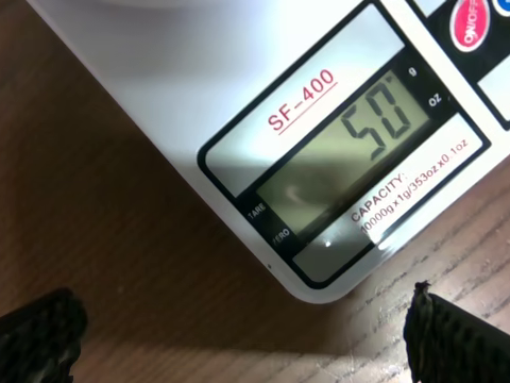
lateral correction for the display at 332,169: 25 mm right
fingers to the display at 332,169 forward along the tool axis: 23 mm
the scale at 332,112 in-plane fingertip correction: 25 mm right; 49 mm up
the scale depth value: 99 mm
